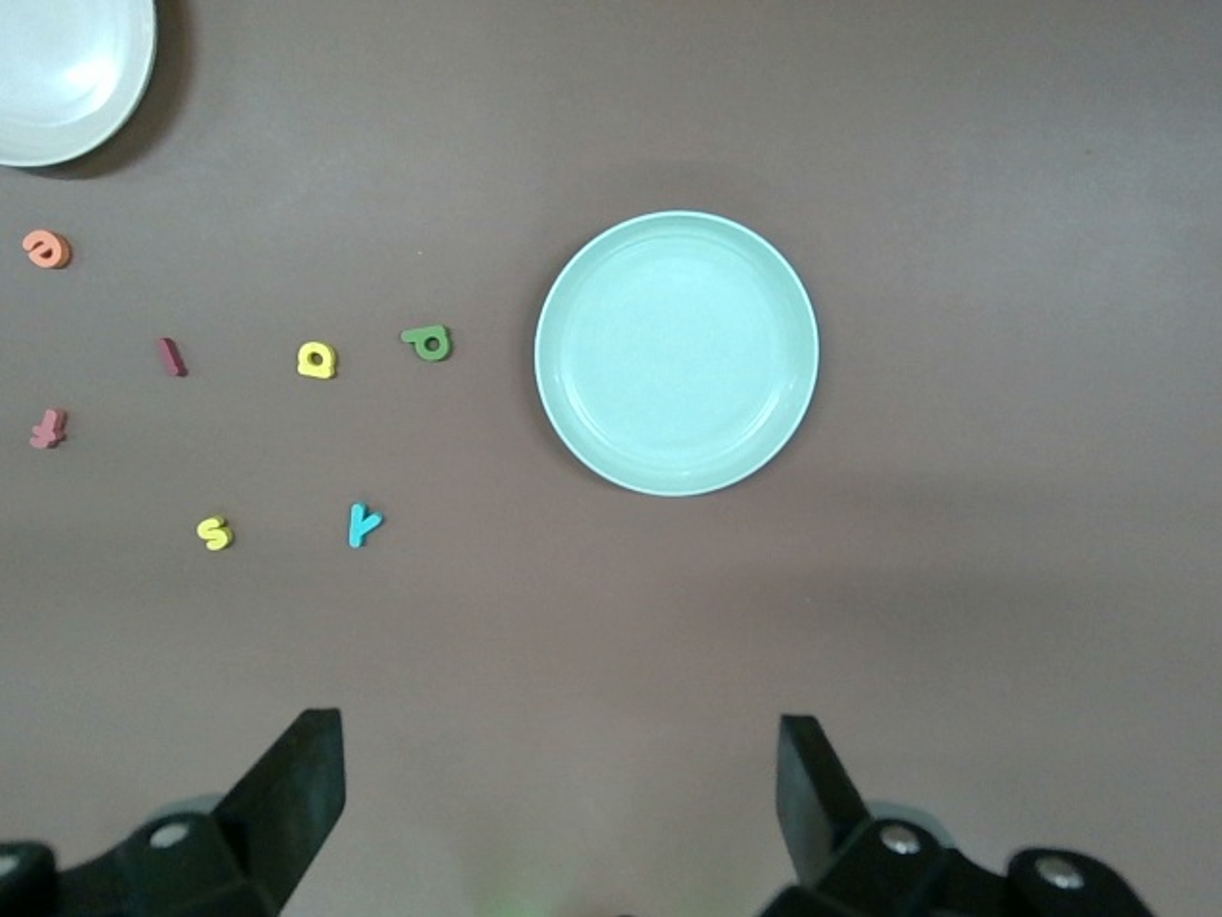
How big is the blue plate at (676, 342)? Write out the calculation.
True span ≈ 19.9 cm
Opposite edges: (535, 354), (818, 354)
Apparent span = 818 − 535 = 283 px
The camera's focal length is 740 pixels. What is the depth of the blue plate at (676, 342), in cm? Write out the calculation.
Distance from the camera = focal length × true span ÷ apparent span = 740 × 19.9 ÷ 283 = 52.0 cm
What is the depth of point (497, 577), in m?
0.58
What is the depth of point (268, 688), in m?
0.61
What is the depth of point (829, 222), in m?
0.52
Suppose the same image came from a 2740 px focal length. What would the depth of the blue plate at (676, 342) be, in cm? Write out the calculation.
Distance from the camera = focal length × true span ÷ apparent span = 2740 × 19.9 ÷ 283 = 192.7 cm
